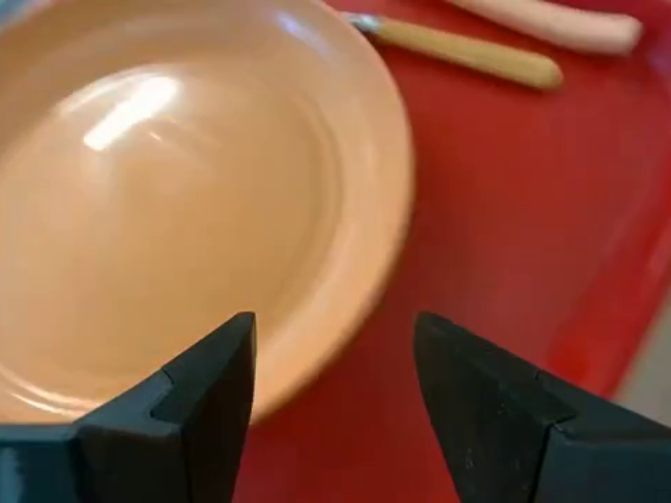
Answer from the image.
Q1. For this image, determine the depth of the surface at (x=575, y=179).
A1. 0.228 meters

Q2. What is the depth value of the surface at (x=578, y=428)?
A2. 0.059 meters

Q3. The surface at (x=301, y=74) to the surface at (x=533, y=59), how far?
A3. 0.121 meters

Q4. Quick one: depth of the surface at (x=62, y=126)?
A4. 0.243 meters

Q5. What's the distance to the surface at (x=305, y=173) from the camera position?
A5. 0.227 meters

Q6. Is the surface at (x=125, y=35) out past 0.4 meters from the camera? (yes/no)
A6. No

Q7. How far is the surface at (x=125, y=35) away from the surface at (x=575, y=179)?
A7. 0.252 meters

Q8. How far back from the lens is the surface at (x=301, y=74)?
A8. 0.240 meters

